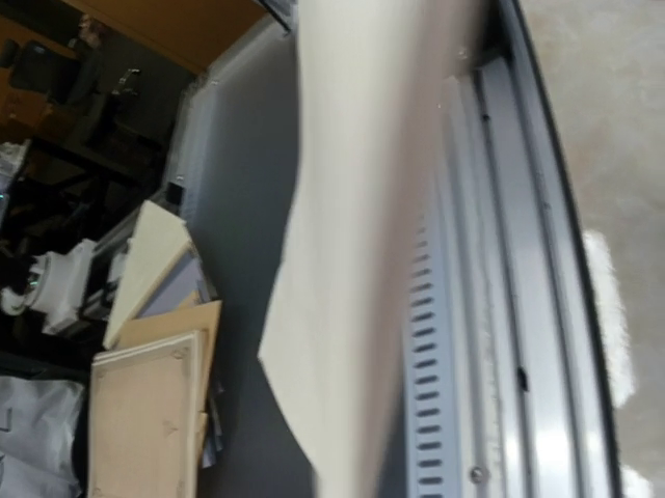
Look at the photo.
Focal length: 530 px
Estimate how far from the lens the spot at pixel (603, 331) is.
approx. 10.5 inches
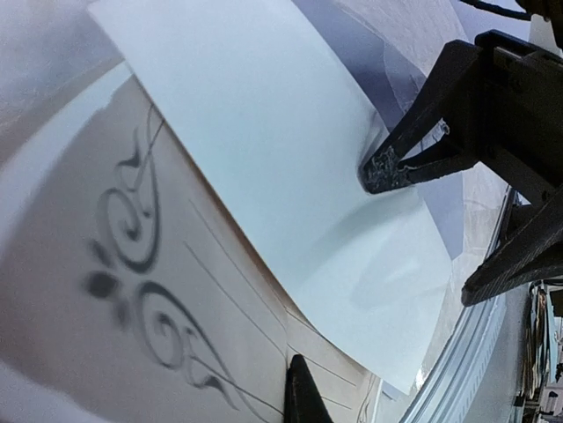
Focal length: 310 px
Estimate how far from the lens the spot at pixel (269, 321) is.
approx. 4.5 inches
